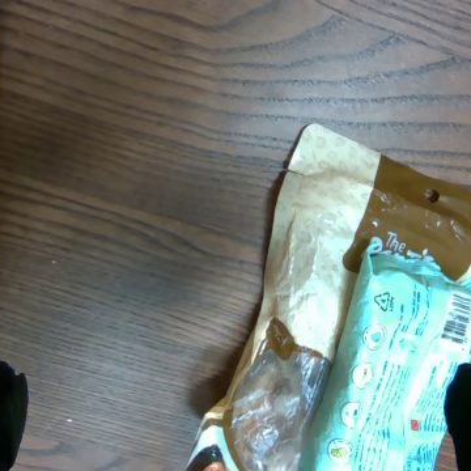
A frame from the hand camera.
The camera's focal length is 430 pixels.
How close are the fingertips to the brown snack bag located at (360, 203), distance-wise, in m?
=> 0.148 m
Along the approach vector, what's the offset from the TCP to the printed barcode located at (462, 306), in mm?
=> 107 mm
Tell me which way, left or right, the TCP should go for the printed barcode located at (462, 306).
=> Right
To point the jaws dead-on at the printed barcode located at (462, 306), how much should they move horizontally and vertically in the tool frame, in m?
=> 0.123 m right, then 0.055 m down
